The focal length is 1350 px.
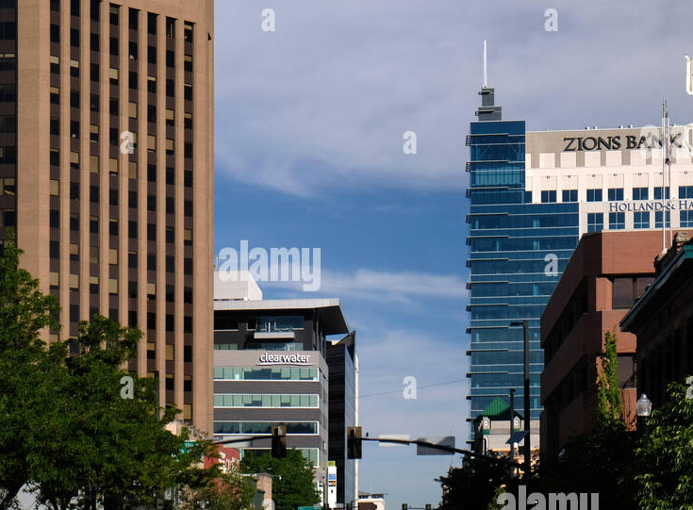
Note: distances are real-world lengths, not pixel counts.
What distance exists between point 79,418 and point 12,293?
499 centimetres

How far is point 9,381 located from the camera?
38638 mm

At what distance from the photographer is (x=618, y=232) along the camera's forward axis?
7838cm

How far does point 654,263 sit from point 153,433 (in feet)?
88.7

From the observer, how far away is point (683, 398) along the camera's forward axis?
2967cm

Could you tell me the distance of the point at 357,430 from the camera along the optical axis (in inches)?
2085

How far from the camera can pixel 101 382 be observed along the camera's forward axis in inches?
1905

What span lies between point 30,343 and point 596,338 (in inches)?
1631

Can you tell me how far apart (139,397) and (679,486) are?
32048mm

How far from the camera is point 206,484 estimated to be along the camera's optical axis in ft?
230

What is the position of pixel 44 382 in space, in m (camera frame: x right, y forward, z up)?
(-9.56, 42.21, -4.03)

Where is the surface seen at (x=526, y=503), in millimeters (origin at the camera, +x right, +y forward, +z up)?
(7275, 54700, -10071)

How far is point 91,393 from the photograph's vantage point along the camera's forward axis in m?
48.3

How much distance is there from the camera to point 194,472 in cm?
6431

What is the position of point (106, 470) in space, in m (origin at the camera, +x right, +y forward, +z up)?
(-8.44, 46.76, -7.58)

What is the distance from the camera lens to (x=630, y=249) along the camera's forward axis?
260 ft
